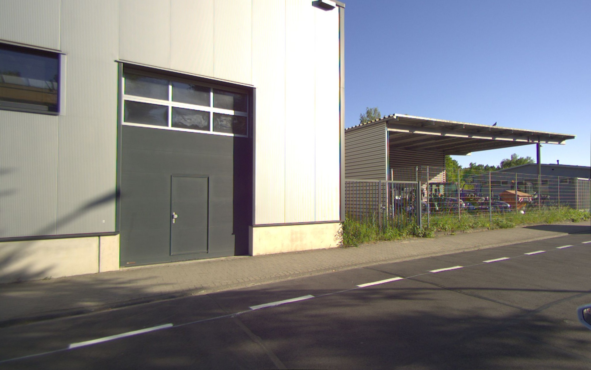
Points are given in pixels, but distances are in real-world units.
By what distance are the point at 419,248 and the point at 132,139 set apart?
8.04 meters

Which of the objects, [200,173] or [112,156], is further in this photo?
[200,173]

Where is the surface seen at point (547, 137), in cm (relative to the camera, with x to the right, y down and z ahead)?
(1852, -352, 2250)

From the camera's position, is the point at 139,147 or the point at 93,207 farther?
the point at 139,147

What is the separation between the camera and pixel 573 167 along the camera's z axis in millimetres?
38737

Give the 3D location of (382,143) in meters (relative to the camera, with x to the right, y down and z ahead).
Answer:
(3.85, -1.93, 13.84)

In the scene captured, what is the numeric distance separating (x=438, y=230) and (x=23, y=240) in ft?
40.6

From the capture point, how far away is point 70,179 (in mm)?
5970

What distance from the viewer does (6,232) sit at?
18.0 ft

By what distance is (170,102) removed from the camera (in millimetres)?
7268

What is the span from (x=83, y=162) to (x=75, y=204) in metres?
0.81

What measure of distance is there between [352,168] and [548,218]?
37.8 ft

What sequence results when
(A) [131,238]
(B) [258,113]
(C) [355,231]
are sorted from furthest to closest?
(C) [355,231] > (B) [258,113] > (A) [131,238]

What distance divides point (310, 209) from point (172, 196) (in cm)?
375

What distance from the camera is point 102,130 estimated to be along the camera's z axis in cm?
624

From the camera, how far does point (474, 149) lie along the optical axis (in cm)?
2918

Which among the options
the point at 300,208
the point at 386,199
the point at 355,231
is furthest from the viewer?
the point at 386,199

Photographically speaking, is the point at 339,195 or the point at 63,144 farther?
the point at 339,195

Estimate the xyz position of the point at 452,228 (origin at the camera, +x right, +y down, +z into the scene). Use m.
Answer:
(6.53, 1.64, 12.74)

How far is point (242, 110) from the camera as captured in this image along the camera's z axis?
321 inches

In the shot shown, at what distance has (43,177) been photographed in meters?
5.78

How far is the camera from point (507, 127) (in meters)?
18.3

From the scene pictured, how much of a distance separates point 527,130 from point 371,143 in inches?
489
